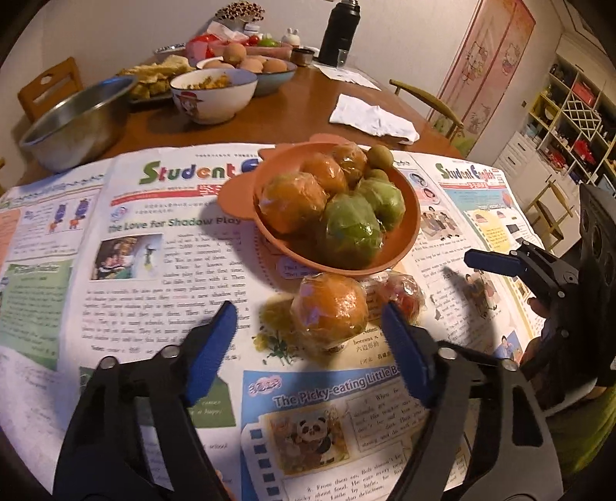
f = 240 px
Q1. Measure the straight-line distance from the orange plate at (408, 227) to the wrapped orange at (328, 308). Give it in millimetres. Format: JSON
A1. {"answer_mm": 113}

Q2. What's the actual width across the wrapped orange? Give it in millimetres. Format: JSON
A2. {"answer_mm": 39}

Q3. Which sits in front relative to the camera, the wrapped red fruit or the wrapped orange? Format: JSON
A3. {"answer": "wrapped orange"}

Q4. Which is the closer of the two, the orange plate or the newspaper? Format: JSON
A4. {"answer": "newspaper"}

